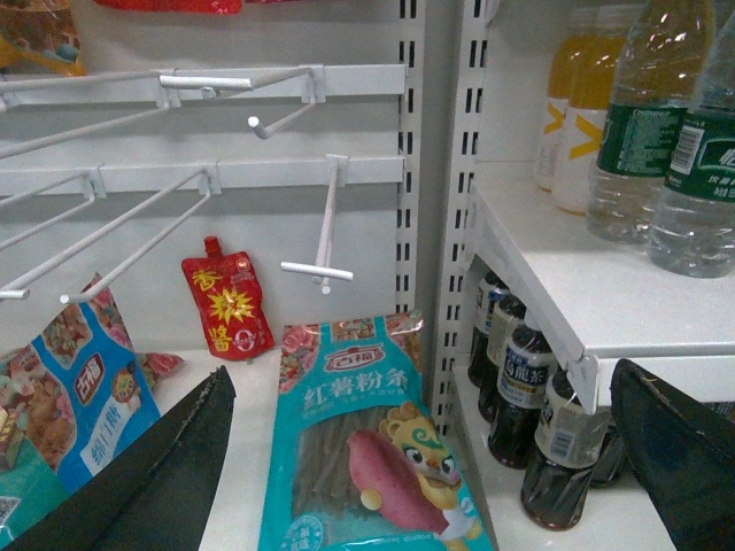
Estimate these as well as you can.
tip-to-bottle near (670,39) offset ... right: 20.5 cm, then up: 5.8 cm, then forward: 30.1 cm
tip-to-teal snack bag near (365,475) offset ... left: 1.9 cm, then down: 29.7 cm, then forward: 20.3 cm
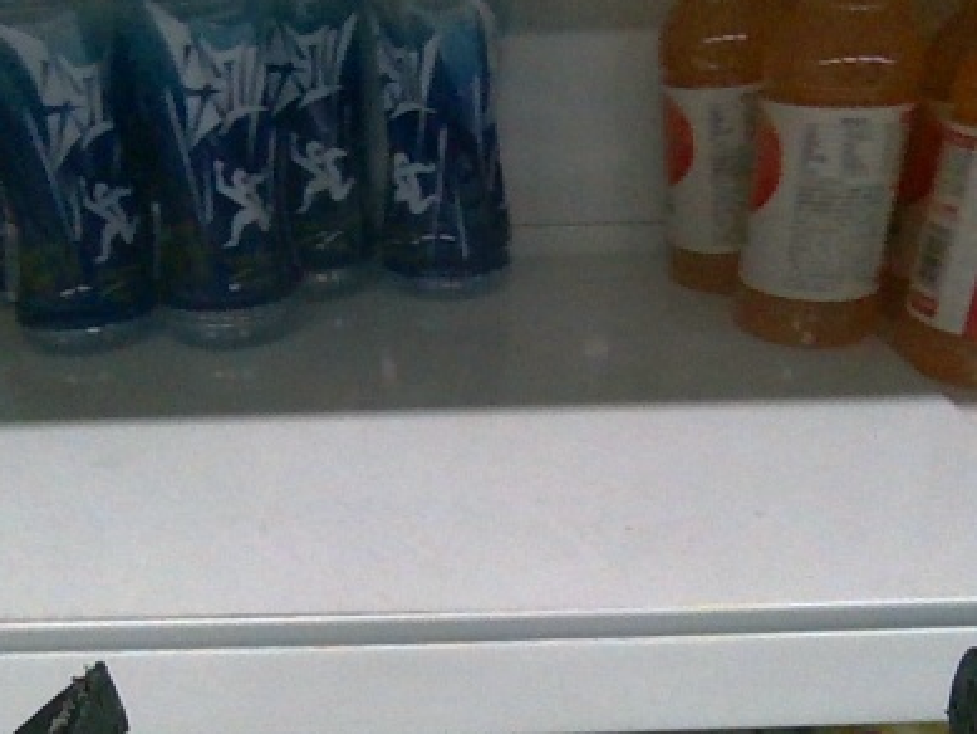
tip-to-bottle near (850,51) offset ... right: 15.7 cm, then up: 1.9 cm, then forward: 35.7 cm
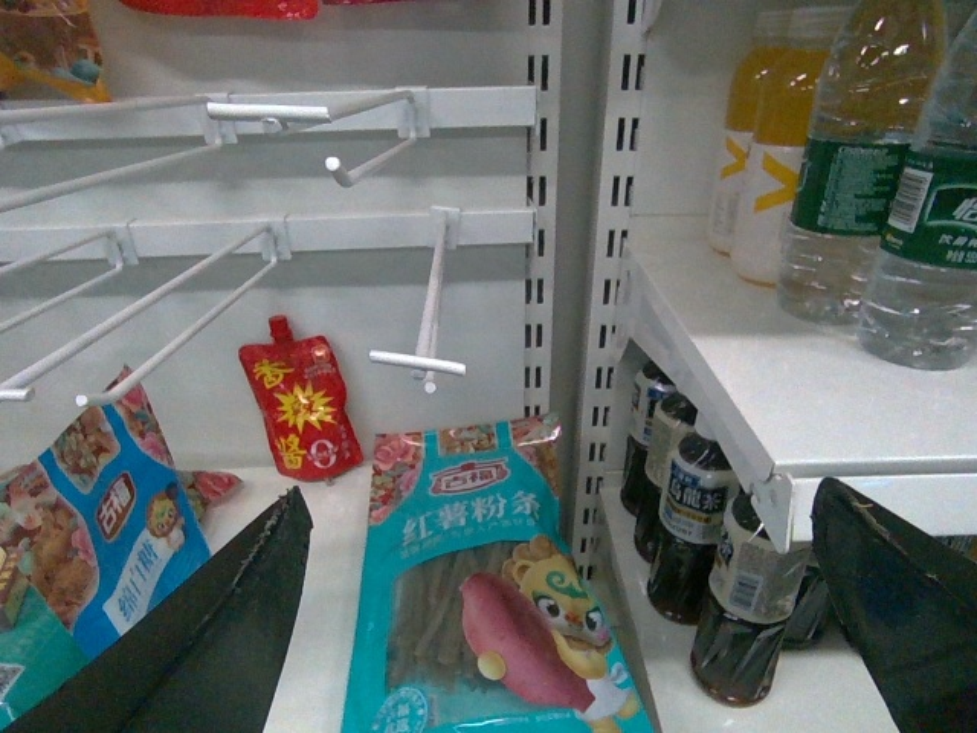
tip-to-teal snack bag near (483,629) offset ... left: 2.1 cm, then down: 29.7 cm, then forward: 20.5 cm
